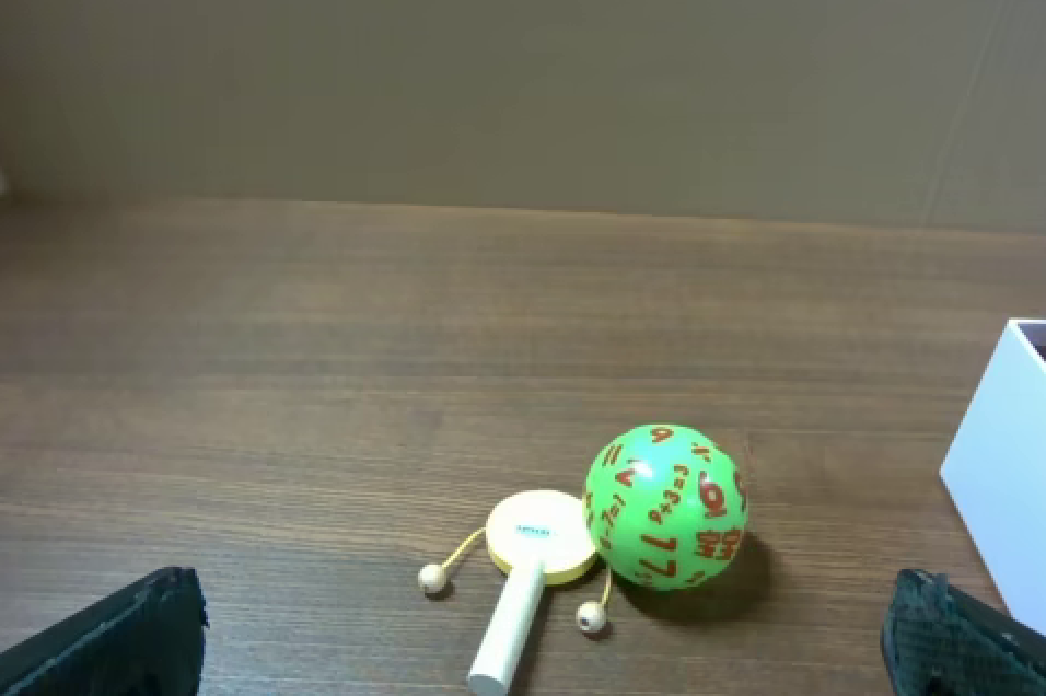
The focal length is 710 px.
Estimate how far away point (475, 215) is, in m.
0.615
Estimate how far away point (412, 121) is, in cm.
59.2
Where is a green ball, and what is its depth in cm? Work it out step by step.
Location: (666, 493)
Opposite edges: (583, 507), (745, 507)
Apparent size = 745 - 583 = 162 px
Real size ≈ 6.2 cm
Distance = focal length × real size / apparent size = 710 × 6.2 / 162 = 27.2 cm
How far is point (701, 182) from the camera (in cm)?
60.3
